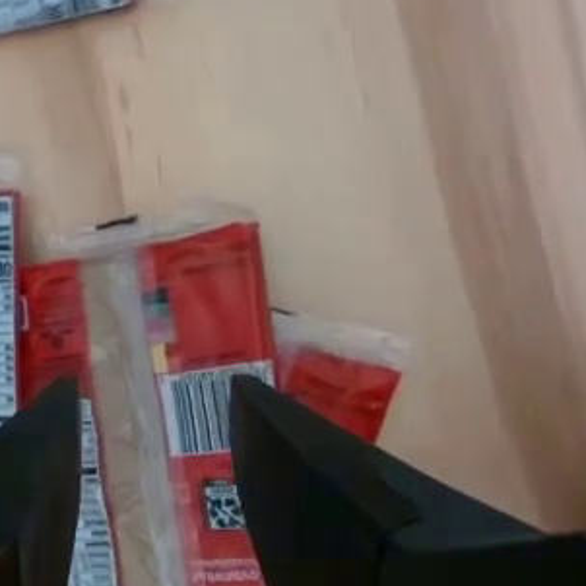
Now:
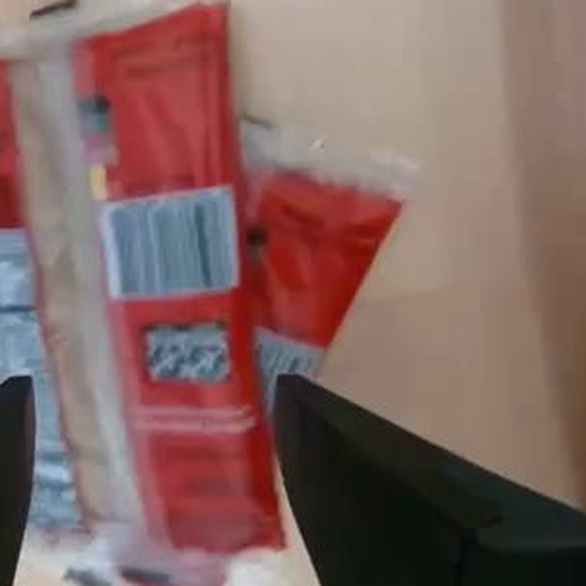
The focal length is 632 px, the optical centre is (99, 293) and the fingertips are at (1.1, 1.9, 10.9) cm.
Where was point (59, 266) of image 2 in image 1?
[121, 430]
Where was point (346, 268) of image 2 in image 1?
[363, 427]
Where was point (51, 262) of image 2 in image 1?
[114, 427]
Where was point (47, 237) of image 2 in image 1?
[111, 405]
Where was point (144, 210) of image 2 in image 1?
[199, 380]
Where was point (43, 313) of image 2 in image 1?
[104, 474]
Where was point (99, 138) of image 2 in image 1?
[160, 323]
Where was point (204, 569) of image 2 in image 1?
out of view
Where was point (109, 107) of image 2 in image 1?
[168, 298]
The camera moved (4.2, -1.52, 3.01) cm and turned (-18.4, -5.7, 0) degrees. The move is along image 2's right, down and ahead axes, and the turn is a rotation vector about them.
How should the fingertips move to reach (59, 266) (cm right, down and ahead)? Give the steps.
Same point in image 1: (121, 430)
Lens distortion: small
Corrected for the turn = (121, 430) rotated by (18.4, 5.7, 0) degrees = (184, 225)
Disparity in x = 184 − 59 = 125 px
Pixels from centre = 184 − 99 = 85 px
Depth = (focal length × move right − pixels from centre × move ahead) / disparity = (632 × 4.2 − 85 × 3.01) / 125 = (2654.4 − 255.85) / 125 = 2398.55 / 125 = 19.2 cm
Right of the camera = (x − centre x) × depth / focal length = (59 − 99) × 19.2 / 632 = -1.2 cm
Down from the camera = (y − centre y) × depth / focal length = (266 − 293) × 19.2 / 632 = -0.8 cm
Offset = (right, down, depth) − fingertips = (-1.2, -0.8, 19.2) − (1.1, 1.9, 10.9) = (-2.3, -2.7, 8.3) cm
Between the fingers? no
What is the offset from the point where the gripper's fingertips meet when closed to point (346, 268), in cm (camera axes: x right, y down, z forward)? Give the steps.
Same point in image 1: (363, 427)
Lens distortion: small
Corrected for the turn = (363, 427) rotated by (18.4, 5.7, 0) degrees = (436, 223)
Disparity in x = 436 − 346 = 90 px
Pixels from centre = 436 − 99 = 337 px
Depth = (focal length × move right − pixels from centre × move ahead) / disparity = (632 × 4.2 − 337 × 3.01) / 90 = (2654.4 − 1014.37) / 90 = 1640.03 / 90 = 18.2 cm
Right of the camera = (x − centre x) × depth / focal length = (346 − 99) × 18.2 / 632 = 7.1 cm
Down from the camera = (y − centre y) × depth / focal length = (268 − 293) × 18.2 / 632 = -0.7 cm
Offset = (right, down, depth) − fingertips = (7.1, -0.7, 18.2) − (1.1, 1.9, 10.9) = (6.0, -2.6, 7.3) cm
Between the fingers? no
